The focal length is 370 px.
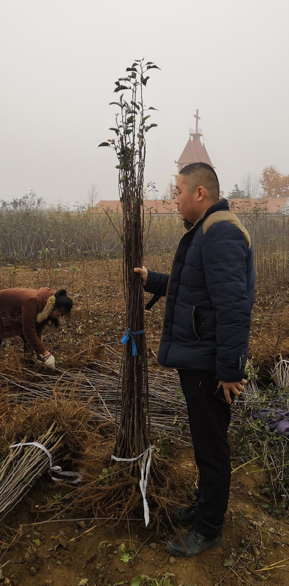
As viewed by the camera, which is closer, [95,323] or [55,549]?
[55,549]

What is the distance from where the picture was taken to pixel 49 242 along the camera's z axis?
1090 cm

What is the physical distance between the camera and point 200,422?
64.9 inches

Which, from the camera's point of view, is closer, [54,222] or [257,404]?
[257,404]

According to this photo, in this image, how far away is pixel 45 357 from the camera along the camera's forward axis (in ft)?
11.3

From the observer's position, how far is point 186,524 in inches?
74.2

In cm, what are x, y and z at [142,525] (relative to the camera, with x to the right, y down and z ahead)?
(-1, 117, 187)

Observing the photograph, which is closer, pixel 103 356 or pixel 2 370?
pixel 2 370

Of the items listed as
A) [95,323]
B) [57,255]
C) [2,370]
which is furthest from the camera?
[57,255]

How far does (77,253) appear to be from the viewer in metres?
10.9

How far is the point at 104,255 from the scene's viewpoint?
10.8 m

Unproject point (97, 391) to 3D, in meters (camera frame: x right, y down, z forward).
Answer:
(-0.36, 0.77, 2.89)

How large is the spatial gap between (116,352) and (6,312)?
4.02 ft

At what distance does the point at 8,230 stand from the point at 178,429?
9.50m

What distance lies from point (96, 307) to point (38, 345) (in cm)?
251

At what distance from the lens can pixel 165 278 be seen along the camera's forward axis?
1921 millimetres

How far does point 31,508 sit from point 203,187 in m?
1.94

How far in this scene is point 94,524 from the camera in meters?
1.94

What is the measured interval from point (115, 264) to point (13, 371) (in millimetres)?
7034

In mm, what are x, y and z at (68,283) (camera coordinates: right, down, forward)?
(-1461, -181, 7105)

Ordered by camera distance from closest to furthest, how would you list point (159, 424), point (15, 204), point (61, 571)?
point (61, 571)
point (159, 424)
point (15, 204)

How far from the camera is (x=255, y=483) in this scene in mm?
2303

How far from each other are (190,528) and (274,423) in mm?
1116
